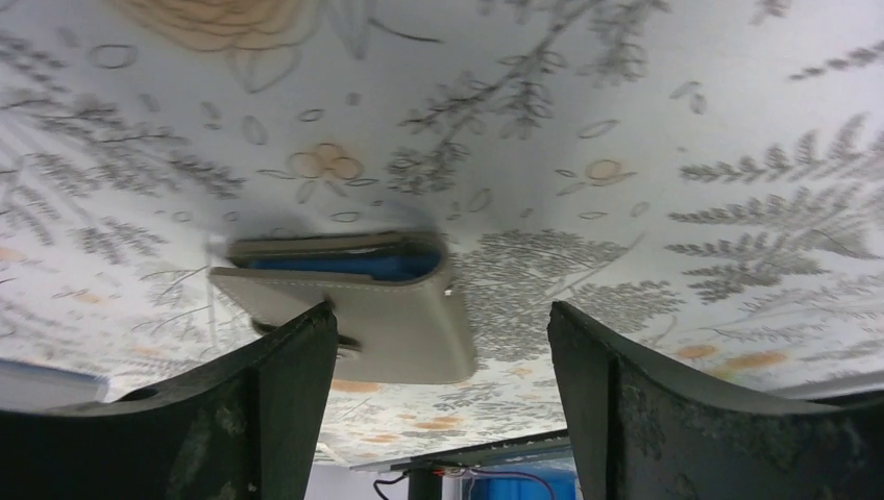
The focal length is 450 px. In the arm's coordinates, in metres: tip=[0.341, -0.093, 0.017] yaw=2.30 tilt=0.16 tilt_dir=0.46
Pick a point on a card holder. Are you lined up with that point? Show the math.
Card holder: pixel (382, 275)
Where the gripper would land: (443, 307)
Offset right in the image ≈ -0.019 m
Offset up in the image ≈ 0.013 m
Image right, in the arm's axes = (cos(yaw), sin(yaw)) = (cos(2.30), sin(2.30)) = (-0.666, 0.746)
Image up, in the arm's axes = (-sin(yaw), cos(yaw)) = (-0.746, -0.666)
Move = offset right × image right + offset up × image up = -0.019 × (-0.666, 0.746) + 0.013 × (-0.746, -0.666) = (0.003, -0.023) m
Target = tip + move = (0.341, -0.093) + (0.003, -0.023) = (0.344, -0.116) m
Length of the move = √(0.003² + (-0.023)²) = 0.023 m
Lined up (within 0.02 m)? 0.023 ≥ 0.02, so no
